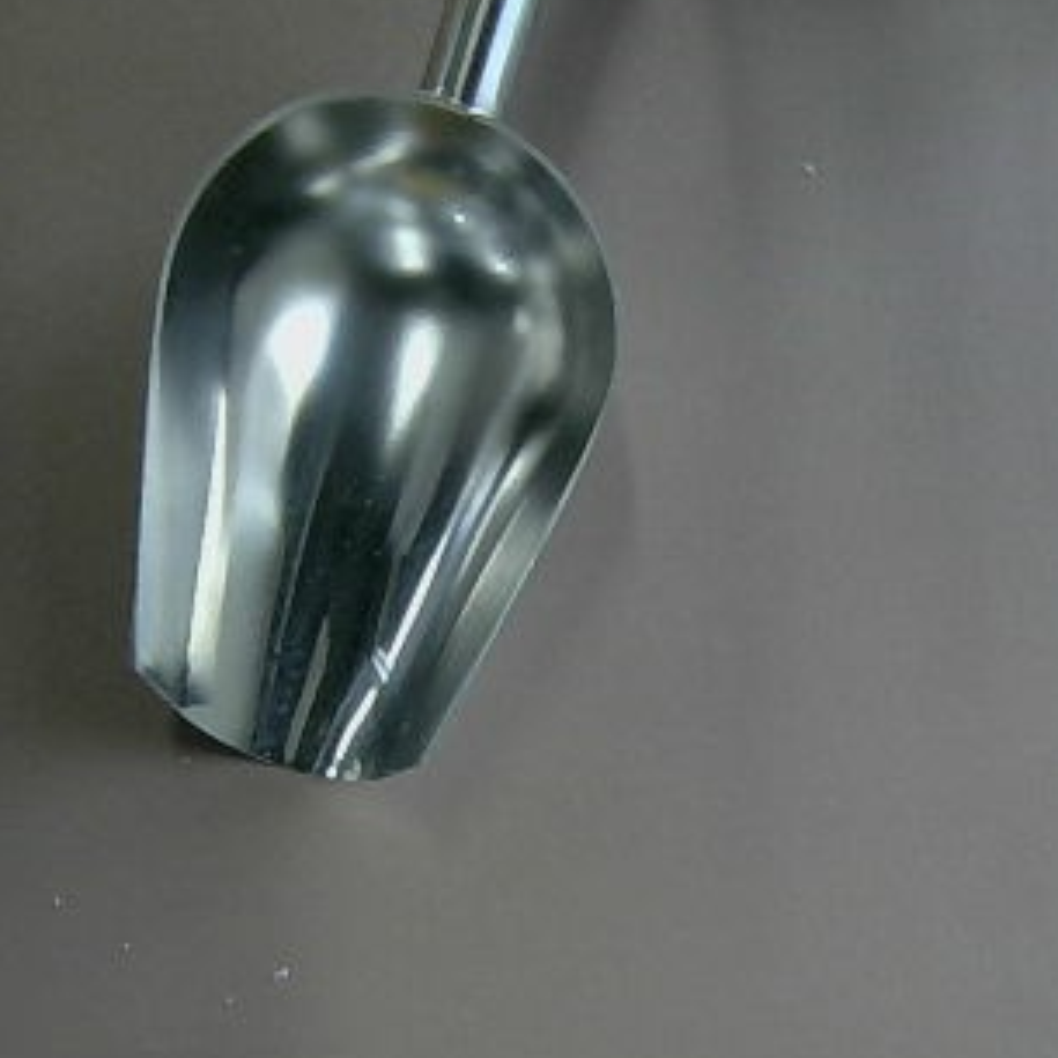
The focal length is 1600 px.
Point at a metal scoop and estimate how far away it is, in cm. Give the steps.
Pixel: (383, 317)
Edges: (353, 774), (399, 102)
Size in the image = √((399 − 353)² + (774 − 102)²) = 674 px
True size ≈ 14.3 cm
Depth = focal length × true size ÷ size in the image = 1600 × 14.3 ÷ 674 = 33.9 cm
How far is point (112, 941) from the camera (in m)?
0.372
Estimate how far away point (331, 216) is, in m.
0.344
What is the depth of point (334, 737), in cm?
35.9
